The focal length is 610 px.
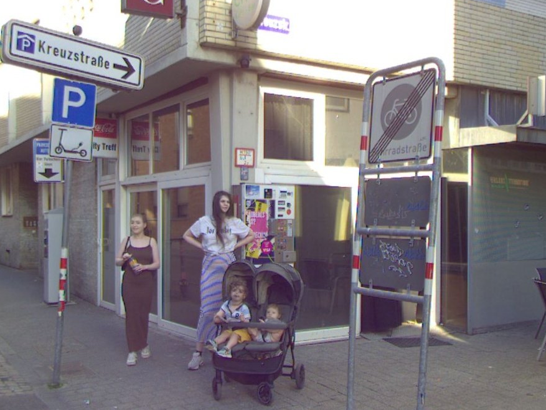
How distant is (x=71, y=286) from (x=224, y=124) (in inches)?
253

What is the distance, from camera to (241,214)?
6.58 metres

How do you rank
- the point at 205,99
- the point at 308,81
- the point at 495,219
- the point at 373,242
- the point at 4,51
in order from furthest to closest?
1. the point at 495,219
2. the point at 308,81
3. the point at 205,99
4. the point at 4,51
5. the point at 373,242

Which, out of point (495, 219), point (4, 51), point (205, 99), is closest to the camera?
point (4, 51)

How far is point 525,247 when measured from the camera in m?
9.16

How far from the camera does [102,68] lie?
5.99 m

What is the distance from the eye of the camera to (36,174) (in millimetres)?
10745

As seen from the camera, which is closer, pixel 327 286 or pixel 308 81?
pixel 327 286

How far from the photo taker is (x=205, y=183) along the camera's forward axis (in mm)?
7179

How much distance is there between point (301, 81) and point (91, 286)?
5299mm

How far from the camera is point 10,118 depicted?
1462 centimetres

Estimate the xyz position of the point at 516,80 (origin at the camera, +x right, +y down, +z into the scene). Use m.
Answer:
(3.45, -1.70, 9.05)

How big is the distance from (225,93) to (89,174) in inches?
182

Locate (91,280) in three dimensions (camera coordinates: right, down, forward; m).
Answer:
(-3.15, 1.26, 10.37)

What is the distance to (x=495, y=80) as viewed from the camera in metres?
8.78

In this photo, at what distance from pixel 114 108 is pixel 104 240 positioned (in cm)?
229

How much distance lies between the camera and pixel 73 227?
11497 millimetres

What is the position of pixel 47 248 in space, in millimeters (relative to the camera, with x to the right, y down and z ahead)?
(-4037, 741, 10647)

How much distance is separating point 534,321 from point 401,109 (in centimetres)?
512

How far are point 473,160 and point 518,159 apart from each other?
3.20 ft

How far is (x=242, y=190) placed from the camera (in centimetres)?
653

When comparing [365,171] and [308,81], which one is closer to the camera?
[365,171]
